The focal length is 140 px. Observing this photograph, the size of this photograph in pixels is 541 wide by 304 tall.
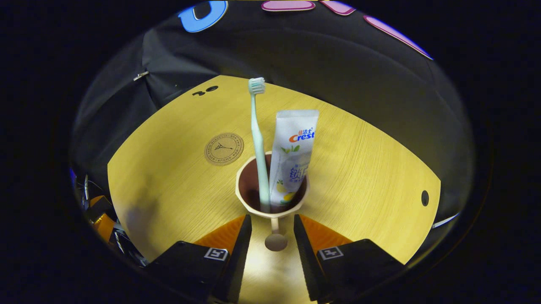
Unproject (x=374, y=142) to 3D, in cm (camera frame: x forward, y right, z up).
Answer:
(26.5, 25.9, 3.5)

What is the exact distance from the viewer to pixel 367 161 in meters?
0.238

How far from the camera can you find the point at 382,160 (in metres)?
0.236

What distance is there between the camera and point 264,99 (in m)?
0.383

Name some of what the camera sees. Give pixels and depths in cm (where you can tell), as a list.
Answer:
- cream cup (275,242)
- white toothpaste tube (294,156)
- round brown coaster (224,148): 27.9 cm
- pale green toothbrush (258,139)
- wooden table (359,169): 23.0 cm

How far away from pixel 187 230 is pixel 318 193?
24.6 centimetres

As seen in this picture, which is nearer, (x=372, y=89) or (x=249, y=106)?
(x=372, y=89)

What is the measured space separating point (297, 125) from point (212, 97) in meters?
0.462

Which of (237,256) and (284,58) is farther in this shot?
(284,58)

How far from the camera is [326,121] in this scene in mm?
311

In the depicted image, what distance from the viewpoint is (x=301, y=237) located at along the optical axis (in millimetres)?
93

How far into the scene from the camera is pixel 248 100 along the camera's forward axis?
0.389 m

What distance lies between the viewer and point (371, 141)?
268mm

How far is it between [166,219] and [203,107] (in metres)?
0.393

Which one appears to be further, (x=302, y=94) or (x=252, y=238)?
(x=302, y=94)

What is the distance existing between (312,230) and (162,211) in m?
0.284

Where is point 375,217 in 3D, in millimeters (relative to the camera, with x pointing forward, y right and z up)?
(168, 193, -129)

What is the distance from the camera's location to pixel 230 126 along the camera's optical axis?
1.049ft
